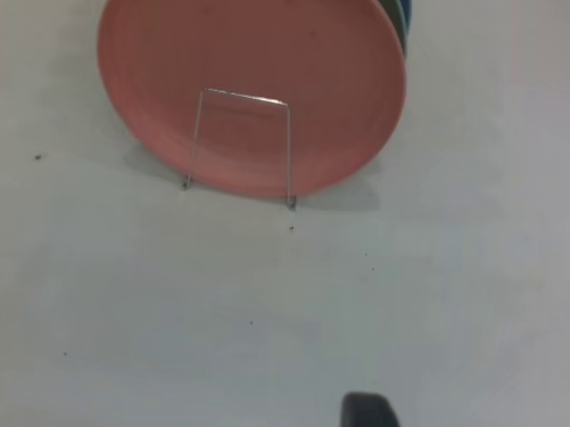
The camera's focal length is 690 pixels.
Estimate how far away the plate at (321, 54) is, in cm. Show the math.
True size ≈ 20.6 cm
Edge pixels: (109, 95), (404, 95)
Size in the image = 404 - 109 = 295 px
Distance from the camera = focal length * true size / size in the image = 690 * 20.6 / 295 = 48.2 cm
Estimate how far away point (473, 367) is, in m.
0.46
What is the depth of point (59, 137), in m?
0.55
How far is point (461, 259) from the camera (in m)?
0.50
